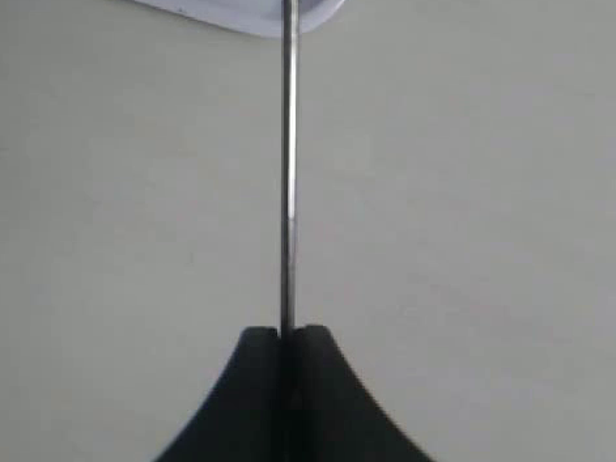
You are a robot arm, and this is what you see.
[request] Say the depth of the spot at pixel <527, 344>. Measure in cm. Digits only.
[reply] 25.3
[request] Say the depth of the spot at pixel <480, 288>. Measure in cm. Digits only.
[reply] 25.3
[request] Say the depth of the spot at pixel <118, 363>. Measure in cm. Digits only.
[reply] 27.3
